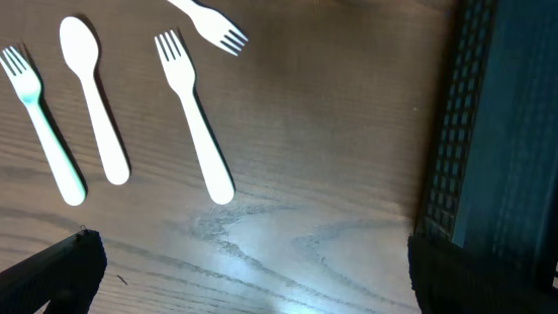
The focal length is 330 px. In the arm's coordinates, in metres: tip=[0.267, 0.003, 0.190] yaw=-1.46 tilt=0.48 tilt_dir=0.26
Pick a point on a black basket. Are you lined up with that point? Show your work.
Black basket: at (497, 198)
Where the gripper would land: (267, 174)
Offset right in the picture ≈ 0.196 m
Offset up in the picture ≈ -0.016 m
Picture right, in the arm's axes = (cos(yaw), sin(yaw)) = (cos(-1.46), sin(-1.46)) = (0.111, -0.994)
Picture up, in the arm's axes = (-sin(yaw), cos(yaw)) = (0.994, 0.111)
Move = offset right × picture right + offset up × picture up = 0.196 × (0.111, -0.994) + (-0.016) × (0.994, 0.111) = (0.006, -0.197) m
New position = tip + move = (0.267, 0.003) + (0.006, -0.197) = (0.273, -0.194) m
Distance to move = √(0.006² + (-0.197)²) = 0.197 m
Lined up (within 0.02 m)? 0.197 ≥ 0.02, so no
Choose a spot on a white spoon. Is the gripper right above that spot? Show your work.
White spoon: at (80, 47)
Where the gripper would land: (267, 174)
Offset right in the picture ≈ -0.178 m
Offset up in the picture ≈ 0.116 m
Picture right, in the arm's axes = (cos(yaw), sin(yaw)) = (cos(-1.46), sin(-1.46)) = (0.111, -0.994)
Picture up, in the arm's axes = (-sin(yaw), cos(yaw)) = (0.994, 0.111)
Move = offset right × picture right + offset up × picture up = -0.178 × (0.111, -0.994) + 0.116 × (0.994, 0.111) = (0.096, 0.190) m
New position = tip + move = (0.267, 0.003) + (0.096, 0.190) = (0.363, 0.193) m
Distance to move = √(0.096² + 0.190²) = 0.213 m
Lined up (within 0.02 m)? 0.213 ≥ 0.02, so no
